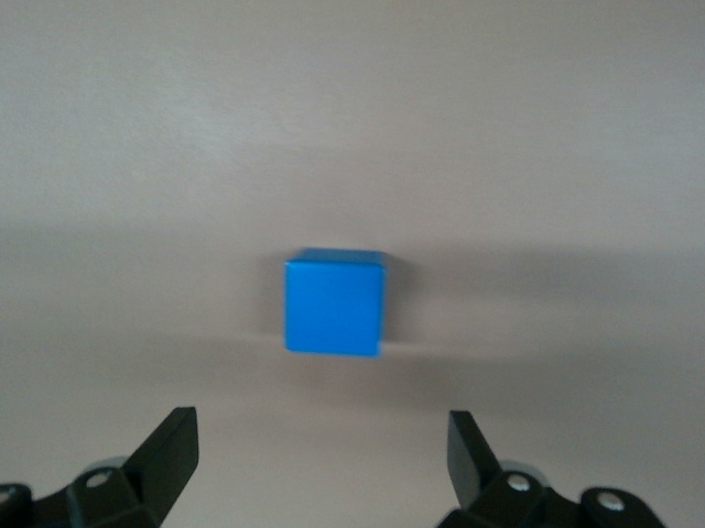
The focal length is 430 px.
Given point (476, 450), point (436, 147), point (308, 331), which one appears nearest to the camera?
point (476, 450)

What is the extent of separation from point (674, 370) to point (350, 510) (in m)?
0.231

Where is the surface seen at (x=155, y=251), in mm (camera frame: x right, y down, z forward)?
(-126, -9, 268)

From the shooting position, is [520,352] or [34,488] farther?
[34,488]

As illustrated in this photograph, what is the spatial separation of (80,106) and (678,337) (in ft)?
1.282

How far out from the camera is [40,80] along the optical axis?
25.2 centimetres

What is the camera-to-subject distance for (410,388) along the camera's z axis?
0.276 meters

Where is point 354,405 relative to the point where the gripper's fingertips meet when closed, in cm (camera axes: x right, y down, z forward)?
(1.0, 3.2, 11.7)

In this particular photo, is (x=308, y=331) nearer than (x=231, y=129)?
Yes

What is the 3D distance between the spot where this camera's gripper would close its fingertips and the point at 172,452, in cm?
5.7

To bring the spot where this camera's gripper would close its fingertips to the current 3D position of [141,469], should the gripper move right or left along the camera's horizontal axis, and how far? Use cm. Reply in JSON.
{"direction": "left", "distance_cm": 4.6}

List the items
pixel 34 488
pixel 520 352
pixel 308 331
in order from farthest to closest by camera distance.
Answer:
1. pixel 34 488
2. pixel 520 352
3. pixel 308 331

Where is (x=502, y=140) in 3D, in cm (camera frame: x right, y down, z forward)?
(8.5, -7.3, 24.5)

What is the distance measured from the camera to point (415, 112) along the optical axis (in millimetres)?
245

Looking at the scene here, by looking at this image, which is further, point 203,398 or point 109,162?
point 203,398

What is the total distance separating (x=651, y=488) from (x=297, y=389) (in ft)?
0.799

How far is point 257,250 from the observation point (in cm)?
26.5

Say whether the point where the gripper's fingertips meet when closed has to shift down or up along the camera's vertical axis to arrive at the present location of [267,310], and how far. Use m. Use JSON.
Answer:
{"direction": "up", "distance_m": 0.031}

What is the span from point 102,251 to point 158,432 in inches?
7.20

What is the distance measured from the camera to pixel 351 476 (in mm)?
290

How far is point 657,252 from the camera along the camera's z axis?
0.827 feet

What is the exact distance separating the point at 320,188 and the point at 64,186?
0.161 meters

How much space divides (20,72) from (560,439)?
0.406 m

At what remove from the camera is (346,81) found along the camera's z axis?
0.800ft

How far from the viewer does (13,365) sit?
0.946 ft

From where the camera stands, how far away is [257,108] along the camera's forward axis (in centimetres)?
24.9

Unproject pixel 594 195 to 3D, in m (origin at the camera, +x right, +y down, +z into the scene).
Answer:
(0.140, -0.041, 0.248)
